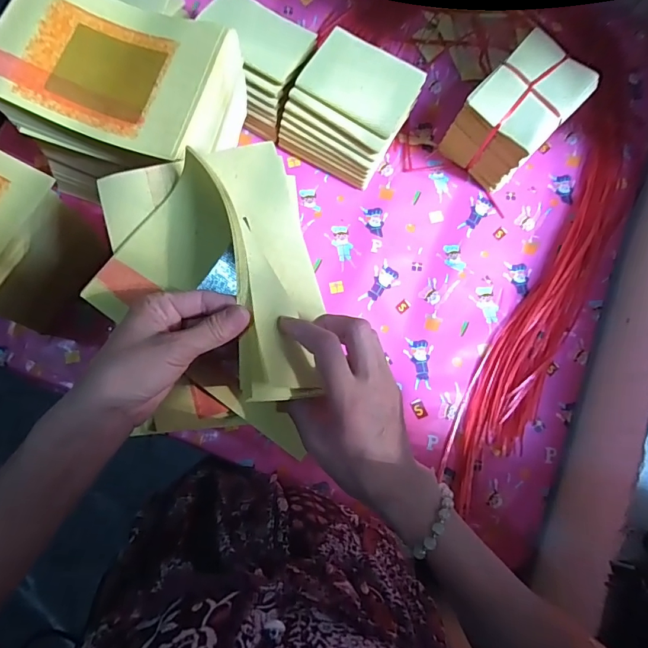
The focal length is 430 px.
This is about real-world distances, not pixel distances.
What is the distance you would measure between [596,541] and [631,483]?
83 mm

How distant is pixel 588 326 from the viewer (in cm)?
68.3

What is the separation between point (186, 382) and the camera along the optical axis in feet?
1.168

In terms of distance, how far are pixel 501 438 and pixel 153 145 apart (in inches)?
23.38

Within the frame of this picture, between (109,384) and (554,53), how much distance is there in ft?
2.358

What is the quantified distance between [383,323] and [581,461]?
338 millimetres

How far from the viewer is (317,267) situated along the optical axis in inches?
26.08

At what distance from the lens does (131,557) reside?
1.419 ft

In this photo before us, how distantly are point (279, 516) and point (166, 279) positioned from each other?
256 mm

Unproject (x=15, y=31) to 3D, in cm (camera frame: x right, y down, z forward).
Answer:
(-32.0, -30.4, 44.2)

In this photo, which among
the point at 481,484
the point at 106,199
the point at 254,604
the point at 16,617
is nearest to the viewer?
the point at 254,604

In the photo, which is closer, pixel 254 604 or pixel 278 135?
pixel 254 604

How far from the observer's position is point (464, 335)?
0.663m

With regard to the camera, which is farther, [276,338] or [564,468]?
[564,468]

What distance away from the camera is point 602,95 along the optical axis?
0.731 m

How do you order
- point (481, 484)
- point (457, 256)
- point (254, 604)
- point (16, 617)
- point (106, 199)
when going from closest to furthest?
point (254, 604)
point (106, 199)
point (481, 484)
point (457, 256)
point (16, 617)

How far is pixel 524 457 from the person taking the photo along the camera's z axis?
62.6 cm

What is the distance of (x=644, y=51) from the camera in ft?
2.637

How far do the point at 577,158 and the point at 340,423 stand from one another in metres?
0.696

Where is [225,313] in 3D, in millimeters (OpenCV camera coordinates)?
(-70, -7, 300)

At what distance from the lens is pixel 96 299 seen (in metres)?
0.350

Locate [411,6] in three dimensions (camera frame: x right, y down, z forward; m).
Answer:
(0.160, -0.578, 0.773)

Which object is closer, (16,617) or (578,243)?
(578,243)
